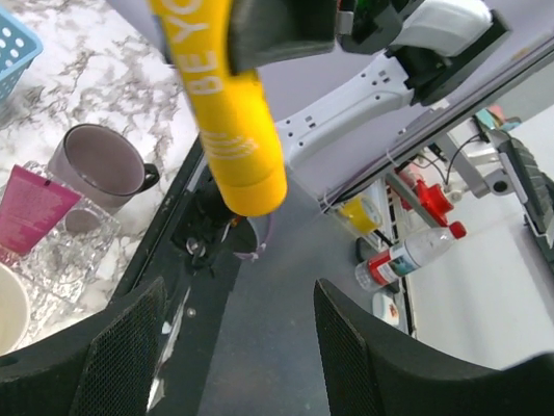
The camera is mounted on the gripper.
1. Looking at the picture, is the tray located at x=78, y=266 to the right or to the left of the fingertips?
left
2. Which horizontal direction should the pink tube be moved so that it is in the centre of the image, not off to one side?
right
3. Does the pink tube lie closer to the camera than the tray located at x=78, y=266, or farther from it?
closer
